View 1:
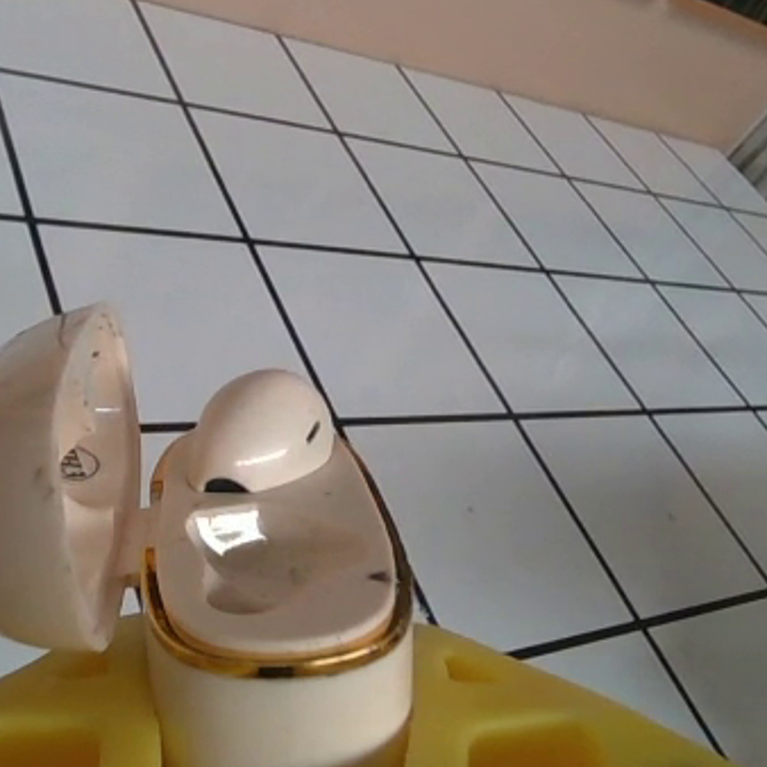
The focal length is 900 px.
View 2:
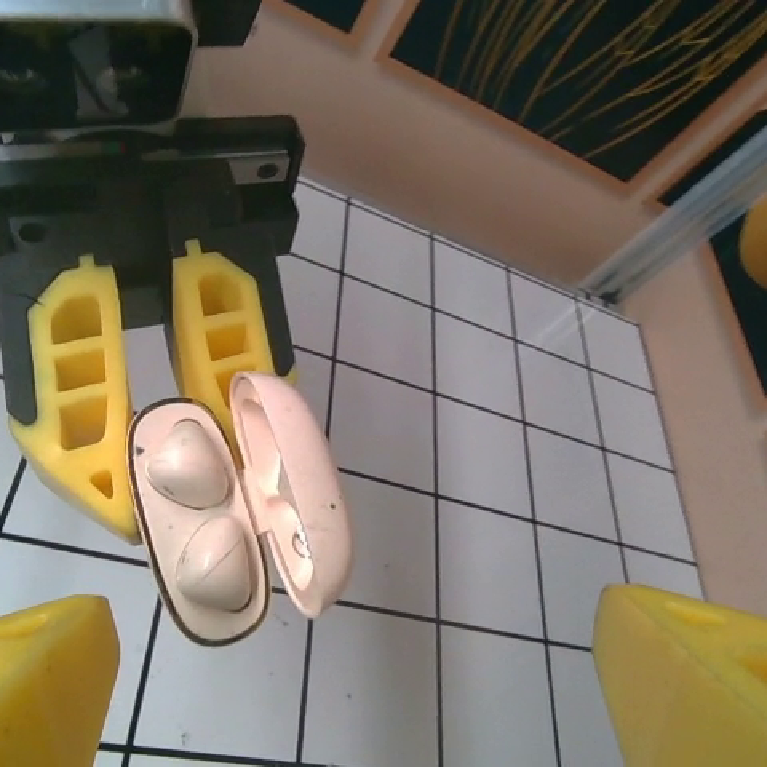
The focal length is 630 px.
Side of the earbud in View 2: left.
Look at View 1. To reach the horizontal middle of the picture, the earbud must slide right.
